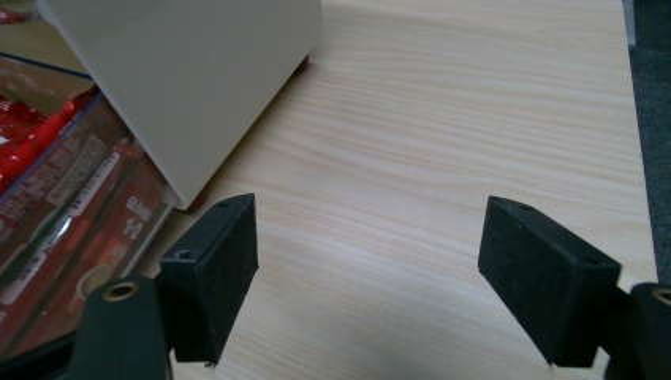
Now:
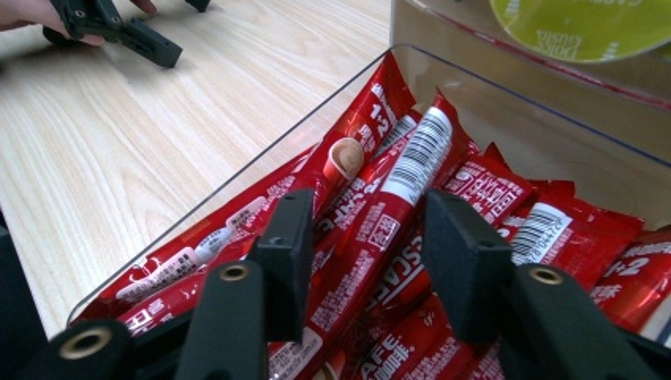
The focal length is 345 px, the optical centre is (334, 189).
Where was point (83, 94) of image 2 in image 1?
out of view
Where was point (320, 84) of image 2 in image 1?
out of view
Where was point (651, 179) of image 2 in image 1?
[75, 88]
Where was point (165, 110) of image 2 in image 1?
out of view
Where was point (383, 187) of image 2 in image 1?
out of view
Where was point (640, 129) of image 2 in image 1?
[16, 45]
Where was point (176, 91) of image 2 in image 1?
out of view
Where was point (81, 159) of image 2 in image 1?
out of view
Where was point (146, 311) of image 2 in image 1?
out of view
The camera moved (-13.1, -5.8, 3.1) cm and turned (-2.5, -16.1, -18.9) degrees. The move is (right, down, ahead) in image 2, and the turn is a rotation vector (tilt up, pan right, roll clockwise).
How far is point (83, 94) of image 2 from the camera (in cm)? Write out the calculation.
In image 1: out of view, so can't triangulate
Depth by eye ≈ 28.0 cm
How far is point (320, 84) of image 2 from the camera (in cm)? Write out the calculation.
In image 1: out of view, so can't triangulate
Depth by eye ≈ 26.3 cm
